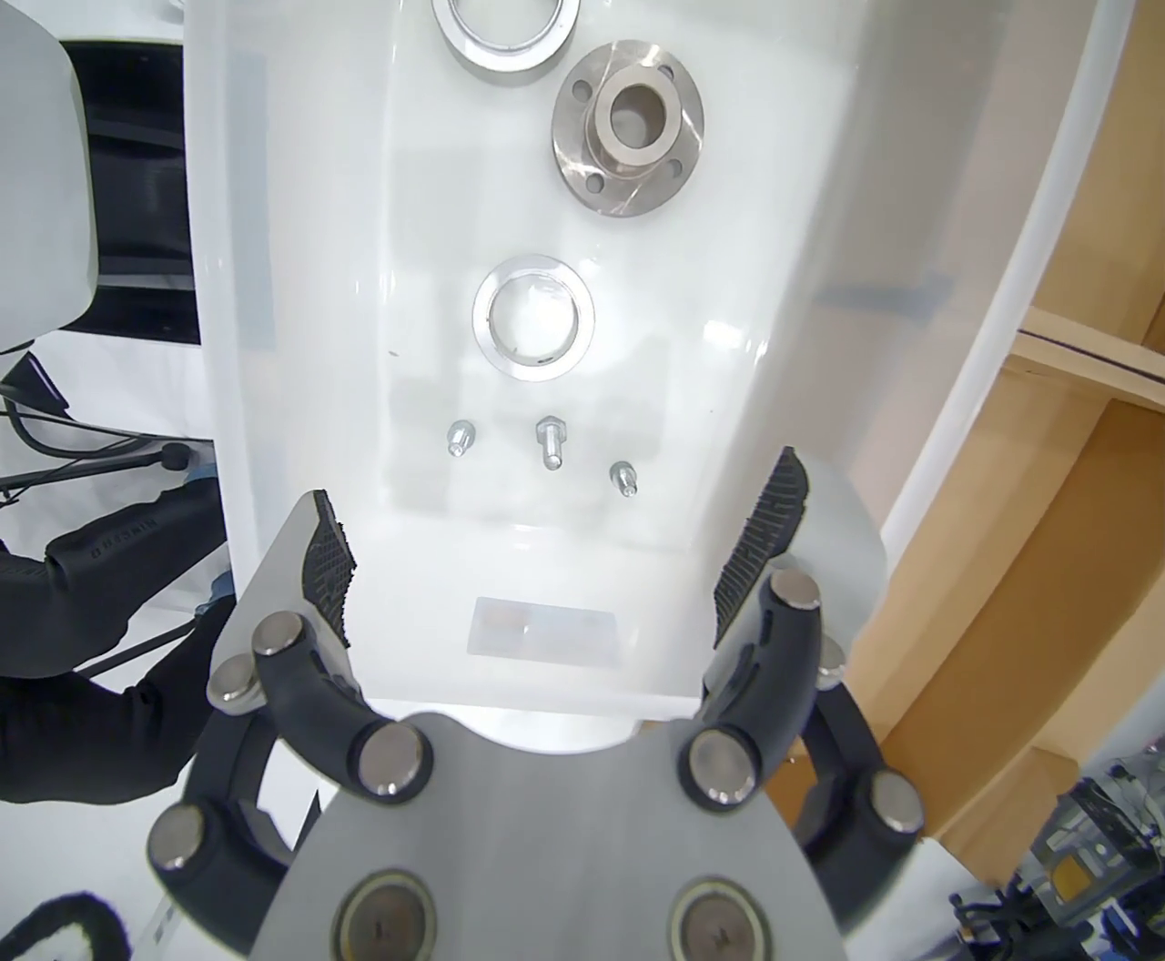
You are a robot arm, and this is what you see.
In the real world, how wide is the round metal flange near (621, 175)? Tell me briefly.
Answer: Looks like 5.5 cm.
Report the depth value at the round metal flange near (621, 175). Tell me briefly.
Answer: It's roughly 15.5 cm from the lens.
